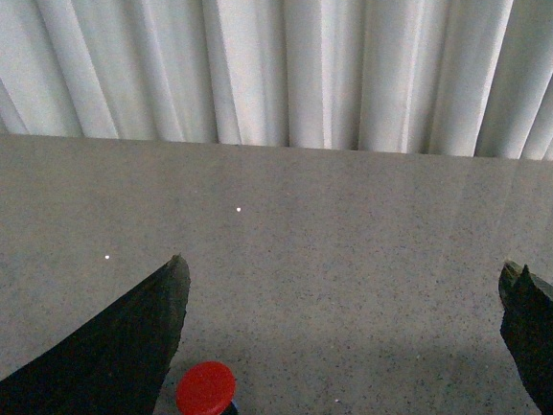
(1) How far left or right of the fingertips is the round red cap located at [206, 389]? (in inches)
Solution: 3 inches to the left
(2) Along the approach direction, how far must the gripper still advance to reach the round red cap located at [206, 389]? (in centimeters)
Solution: roughly 7 centimeters
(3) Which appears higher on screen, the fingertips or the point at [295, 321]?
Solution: the fingertips
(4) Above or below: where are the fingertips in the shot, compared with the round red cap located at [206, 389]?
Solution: above
